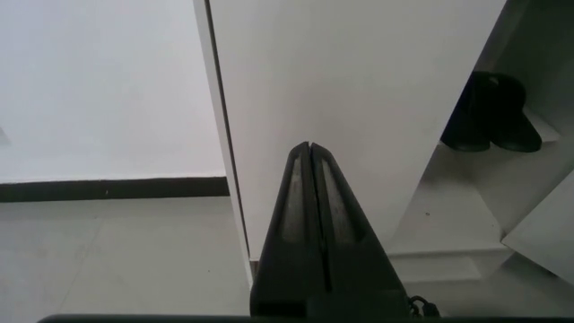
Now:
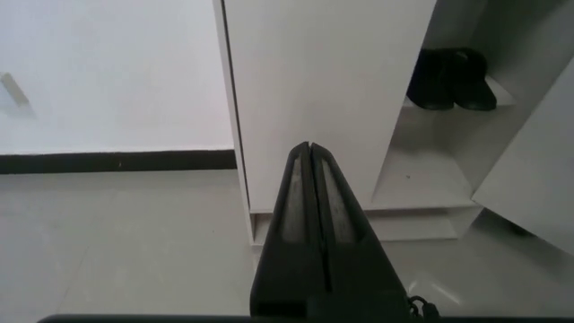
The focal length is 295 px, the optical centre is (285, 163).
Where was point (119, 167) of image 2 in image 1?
[106, 195]
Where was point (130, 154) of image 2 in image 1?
[118, 182]
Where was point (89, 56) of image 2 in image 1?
[66, 80]
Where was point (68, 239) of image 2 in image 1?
[46, 281]
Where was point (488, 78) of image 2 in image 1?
[526, 110]
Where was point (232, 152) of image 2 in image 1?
[230, 179]
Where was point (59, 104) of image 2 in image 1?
[36, 130]
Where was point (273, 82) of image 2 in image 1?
[273, 130]
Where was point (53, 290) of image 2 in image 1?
out of view
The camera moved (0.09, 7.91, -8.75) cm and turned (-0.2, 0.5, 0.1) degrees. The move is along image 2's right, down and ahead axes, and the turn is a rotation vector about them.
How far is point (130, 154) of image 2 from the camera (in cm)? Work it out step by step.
In image 1: (118, 182)
Lens distortion: small
Without the rotation = (118, 182) rotated by (0.2, -0.5, -0.1) degrees = (115, 181)
Parallax in y = 181 - 154 = 27 px
Pixels from centre = 181 - 163 = 18 px
Depth = (focal length * move down - pixels from centre * move ahead) / parallax = (295 * 7.91 - 18 * (-8.75)) / 27 = (2333.45 - (-157.5)) / 27 = 2490.95 / 27 = 92.3 cm
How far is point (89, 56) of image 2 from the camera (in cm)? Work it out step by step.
In image 1: (66, 80)
Lens distortion: small
Without the rotation = (66, 80) rotated by (0.2, -0.5, -0.1) degrees = (62, 79)
Parallax in x = 62 - 89 = -27 px
Pixels from centre = 62 - 285 = -223 px
Depth = (focal length * move right - pixels from centre * move ahead) / parallax = (295 * 0.09 - (-223) * (-8.75)) / (-27) = (26.55 - 1951.25) / (-27) = -1924.7 / (-27) = 71.3 cm
